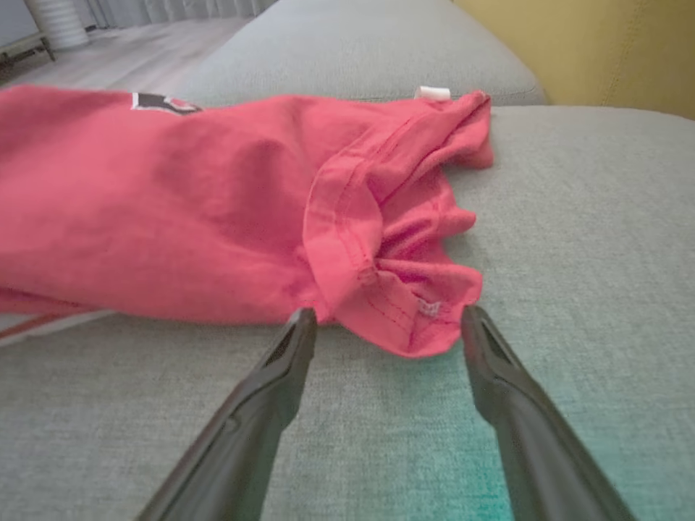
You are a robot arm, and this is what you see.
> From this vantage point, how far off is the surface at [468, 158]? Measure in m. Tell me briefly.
Depth: 0.216m.
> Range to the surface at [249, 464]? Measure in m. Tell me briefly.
Approximately 0.065m.
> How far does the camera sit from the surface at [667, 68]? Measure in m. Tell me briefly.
Close to 0.384m.
